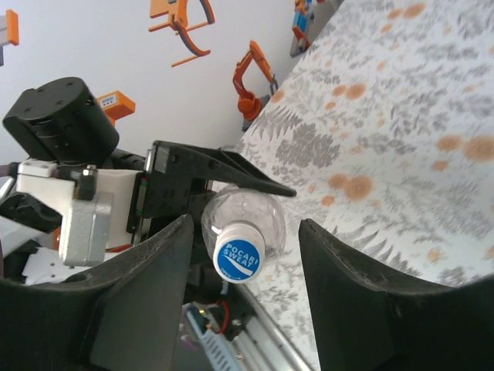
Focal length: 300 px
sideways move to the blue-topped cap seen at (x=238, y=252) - 0.4 centimeters left
